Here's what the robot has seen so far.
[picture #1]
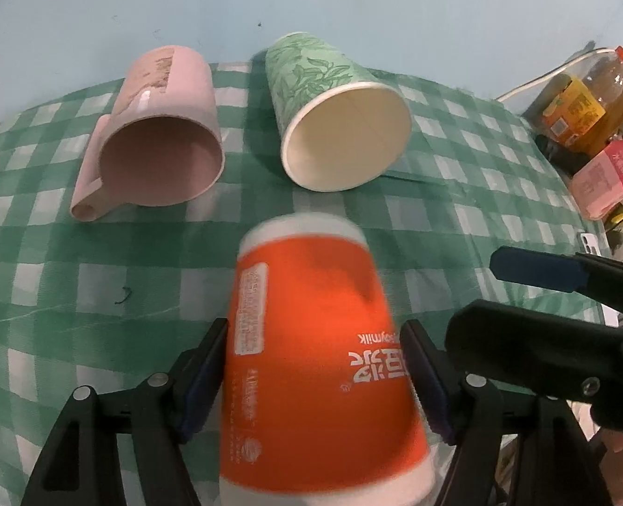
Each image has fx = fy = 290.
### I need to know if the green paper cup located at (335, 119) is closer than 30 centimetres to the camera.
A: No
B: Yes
B

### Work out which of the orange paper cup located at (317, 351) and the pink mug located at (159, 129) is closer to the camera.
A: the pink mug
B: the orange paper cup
B

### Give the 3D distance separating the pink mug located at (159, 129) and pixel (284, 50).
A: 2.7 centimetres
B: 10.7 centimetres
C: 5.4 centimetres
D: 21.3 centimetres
B

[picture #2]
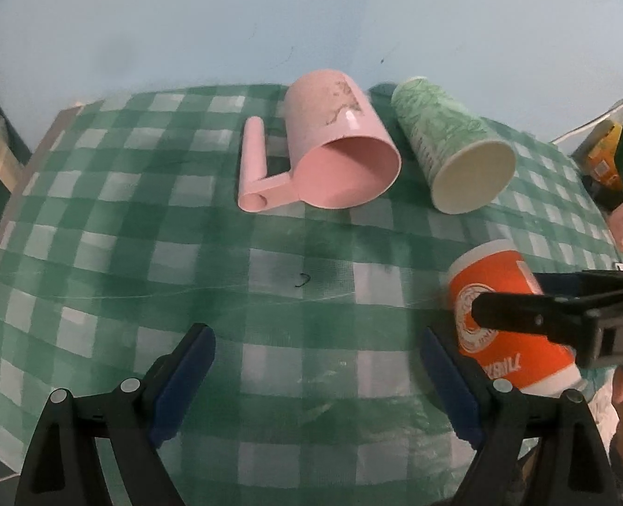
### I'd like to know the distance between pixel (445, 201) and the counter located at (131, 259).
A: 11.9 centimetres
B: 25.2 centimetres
B

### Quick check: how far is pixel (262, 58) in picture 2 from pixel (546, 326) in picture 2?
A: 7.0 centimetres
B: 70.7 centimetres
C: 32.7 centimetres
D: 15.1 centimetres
C

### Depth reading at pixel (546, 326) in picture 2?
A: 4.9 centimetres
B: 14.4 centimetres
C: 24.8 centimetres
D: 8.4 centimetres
D

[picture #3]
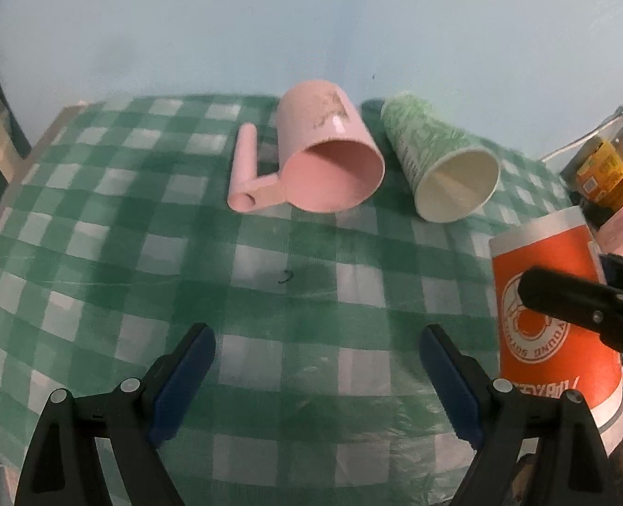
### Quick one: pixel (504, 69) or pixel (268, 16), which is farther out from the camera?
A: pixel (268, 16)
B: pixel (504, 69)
B

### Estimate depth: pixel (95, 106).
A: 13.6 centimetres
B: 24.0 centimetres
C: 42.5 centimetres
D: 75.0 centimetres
B

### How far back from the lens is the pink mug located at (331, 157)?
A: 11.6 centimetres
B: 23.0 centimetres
B

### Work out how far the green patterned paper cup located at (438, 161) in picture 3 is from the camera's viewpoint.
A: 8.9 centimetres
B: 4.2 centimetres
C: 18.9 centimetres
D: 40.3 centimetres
C

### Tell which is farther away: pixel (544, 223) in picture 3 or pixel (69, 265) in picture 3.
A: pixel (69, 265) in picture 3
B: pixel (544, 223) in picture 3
A

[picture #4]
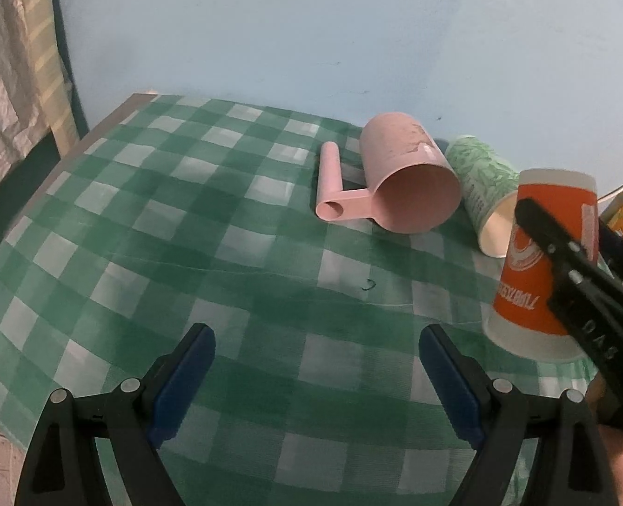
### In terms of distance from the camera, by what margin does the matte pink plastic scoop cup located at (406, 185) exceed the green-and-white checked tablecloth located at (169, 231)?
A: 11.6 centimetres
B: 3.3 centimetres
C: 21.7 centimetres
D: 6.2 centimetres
D

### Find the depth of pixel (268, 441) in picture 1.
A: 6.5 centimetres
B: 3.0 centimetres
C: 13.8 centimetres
A

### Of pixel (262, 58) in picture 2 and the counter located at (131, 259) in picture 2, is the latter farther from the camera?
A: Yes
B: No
B

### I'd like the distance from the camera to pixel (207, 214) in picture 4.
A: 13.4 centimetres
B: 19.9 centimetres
B

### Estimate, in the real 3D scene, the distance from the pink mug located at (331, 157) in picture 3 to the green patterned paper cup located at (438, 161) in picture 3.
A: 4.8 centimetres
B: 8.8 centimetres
B

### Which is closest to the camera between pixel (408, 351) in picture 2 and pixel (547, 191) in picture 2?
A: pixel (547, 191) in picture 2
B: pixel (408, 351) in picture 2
B

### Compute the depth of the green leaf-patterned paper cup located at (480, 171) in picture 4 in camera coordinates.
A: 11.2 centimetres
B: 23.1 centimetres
B

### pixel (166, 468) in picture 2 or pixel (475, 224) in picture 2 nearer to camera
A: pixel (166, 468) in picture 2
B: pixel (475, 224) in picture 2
A

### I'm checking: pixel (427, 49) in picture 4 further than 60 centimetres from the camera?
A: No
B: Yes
A

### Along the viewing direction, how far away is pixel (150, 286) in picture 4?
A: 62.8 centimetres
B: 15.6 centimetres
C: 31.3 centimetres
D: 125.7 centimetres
B

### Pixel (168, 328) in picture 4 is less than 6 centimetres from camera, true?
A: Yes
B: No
B

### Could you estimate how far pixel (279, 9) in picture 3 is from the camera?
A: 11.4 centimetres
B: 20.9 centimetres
B

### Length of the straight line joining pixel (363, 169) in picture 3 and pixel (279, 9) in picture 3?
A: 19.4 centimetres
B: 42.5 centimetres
A

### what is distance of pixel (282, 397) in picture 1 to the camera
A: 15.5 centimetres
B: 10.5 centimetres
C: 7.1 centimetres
C

